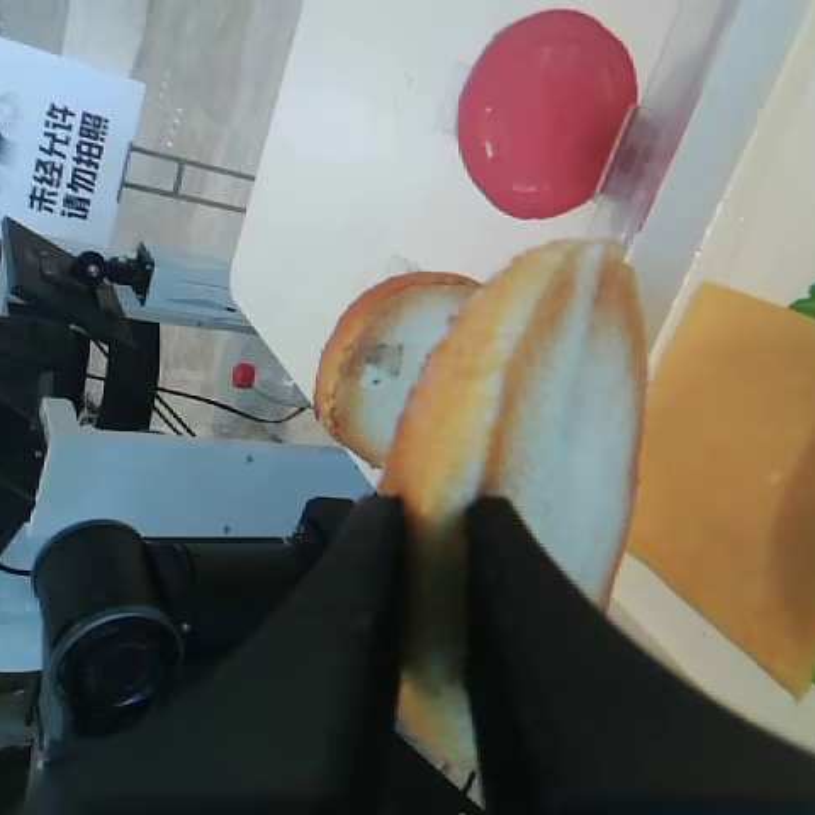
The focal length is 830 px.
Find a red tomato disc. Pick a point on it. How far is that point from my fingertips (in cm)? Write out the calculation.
Where the fingertips would meet: pixel (433, 550), depth ~ 12.2 cm
Red tomato disc: pixel (550, 94), depth ~ 31.4 cm
Forward = object depth - fingertip depth = 31.4 - 12.2 = 19.2 cm
Right of the fingertips ~ 4.4 cm
Down from the fingertips ~ -13.3 cm
Total distance = sqrt(forward**2 + right**2 + down**2) = sqrt(19.2**2 + 4.4**2 + (-13.3)**2) = 23.8 cm
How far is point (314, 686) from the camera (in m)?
0.071
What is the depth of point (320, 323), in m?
0.585
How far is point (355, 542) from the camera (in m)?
0.102
